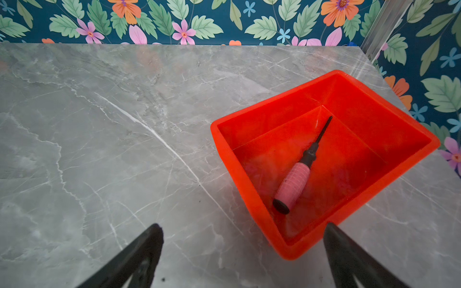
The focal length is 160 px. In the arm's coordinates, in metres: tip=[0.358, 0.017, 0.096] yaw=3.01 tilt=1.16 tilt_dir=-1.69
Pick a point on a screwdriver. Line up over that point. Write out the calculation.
Screwdriver: at (296, 171)
Spot straight below the gripper: (235, 254)
Offset right in the image ≈ 0.067 m
Offset up in the image ≈ 0.069 m
Image right, in the arm's axes = (cos(yaw), sin(yaw)) = (cos(3.01), sin(3.01)) = (-0.991, 0.131)
Image up, in the arm's axes = (-sin(yaw), cos(yaw)) = (-0.131, -0.991)
Move = offset right × image right + offset up × image up = 0.067 × (-0.991, 0.131) + 0.069 × (-0.131, -0.991) = (-0.075, -0.060) m
Goal = tip + move = (0.358, 0.017) + (-0.075, -0.060) = (0.283, -0.043) m
Distance to move = √((-0.075)² + (-0.060)²) = 0.096 m
Lined up before moving (within 0.02 m)? 0.096 ≥ 0.02, so no
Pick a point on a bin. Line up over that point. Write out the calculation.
Bin: at (361, 104)
Spot straight below the gripper: (235, 254)
Offset right in the image ≈ 0.158 m
Offset up in the image ≈ 0.144 m
Image right, in the arm's axes = (cos(yaw), sin(yaw)) = (cos(3.01), sin(3.01)) = (-0.991, 0.131)
Image up, in the arm's axes = (-sin(yaw), cos(yaw)) = (-0.131, -0.991)
Move = offset right × image right + offset up × image up = 0.158 × (-0.991, 0.131) + 0.144 × (-0.131, -0.991) = (-0.175, -0.122) m
Goal = tip + move = (0.358, 0.017) + (-0.175, -0.122) = (0.183, -0.105) m
Distance to move = √((-0.175)² + (-0.122)²) = 0.213 m
Lined up before moving (within 0.02 m)? 0.213 ≥ 0.02, so no
